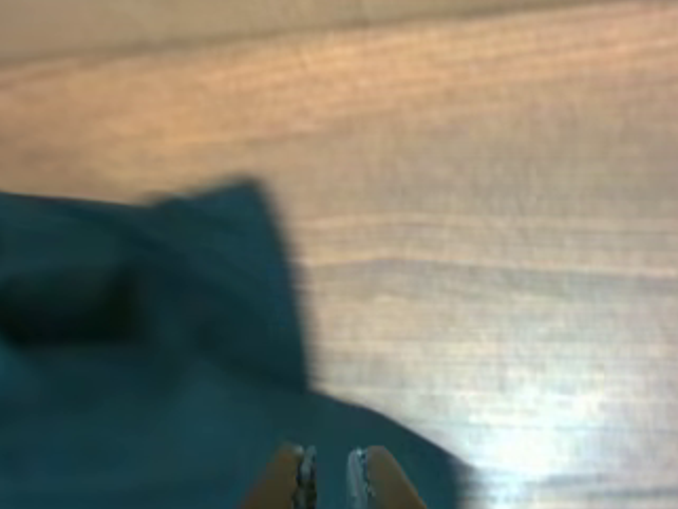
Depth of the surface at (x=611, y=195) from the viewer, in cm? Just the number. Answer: 34.1
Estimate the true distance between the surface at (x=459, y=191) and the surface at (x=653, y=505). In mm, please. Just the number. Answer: 169
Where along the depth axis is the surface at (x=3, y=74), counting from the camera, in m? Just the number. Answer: 0.475
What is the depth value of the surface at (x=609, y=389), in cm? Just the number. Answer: 30.8
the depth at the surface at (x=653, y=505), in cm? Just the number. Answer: 28.8
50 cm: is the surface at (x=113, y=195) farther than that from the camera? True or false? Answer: False
